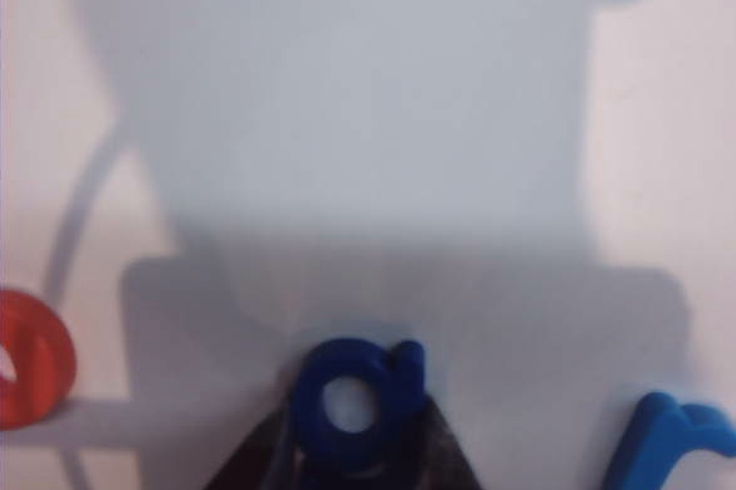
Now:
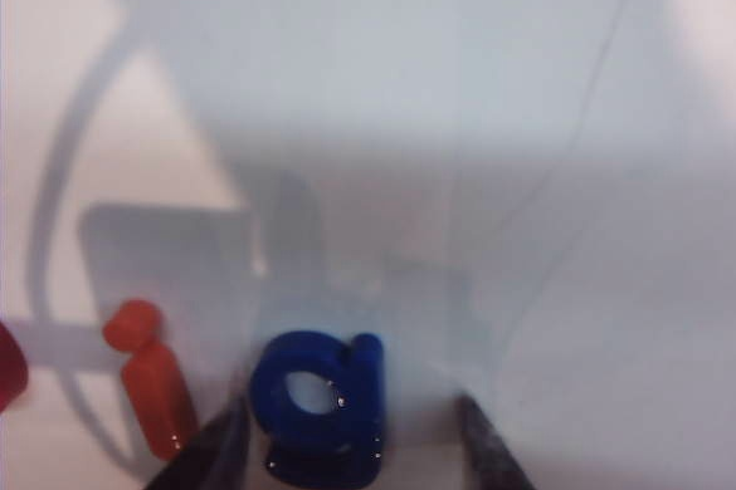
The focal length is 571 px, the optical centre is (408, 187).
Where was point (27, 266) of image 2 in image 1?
out of view
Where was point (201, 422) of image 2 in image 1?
on the gripper
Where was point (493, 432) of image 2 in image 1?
on the gripper
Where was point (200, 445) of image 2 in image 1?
on the gripper
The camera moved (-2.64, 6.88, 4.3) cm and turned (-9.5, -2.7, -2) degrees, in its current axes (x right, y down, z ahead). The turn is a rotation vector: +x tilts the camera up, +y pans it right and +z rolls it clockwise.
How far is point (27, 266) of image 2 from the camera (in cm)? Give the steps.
Match in image 1: out of view, so can't triangulate
Depth by eye ≈ 9.7 cm
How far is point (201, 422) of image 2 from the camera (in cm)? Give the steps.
Match in image 1: it moves with the camera, so can't triangulate
Depth by eye ≈ 10.8 cm
